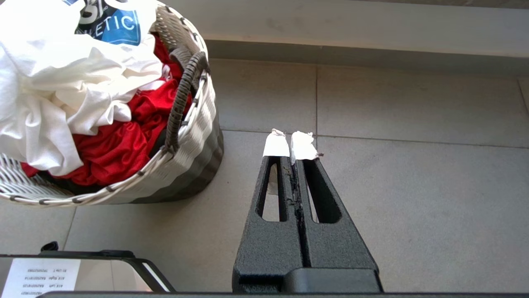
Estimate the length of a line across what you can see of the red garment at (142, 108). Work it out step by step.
Physical size ≈ 23.5 cm
Edge pixels: (80, 185), (179, 65)
Size in pixels = sqrt((179 - 80)^2 + (185 - 65)^2) = 156 px
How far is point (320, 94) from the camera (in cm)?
70.5
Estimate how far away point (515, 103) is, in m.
0.69
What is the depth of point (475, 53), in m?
0.70
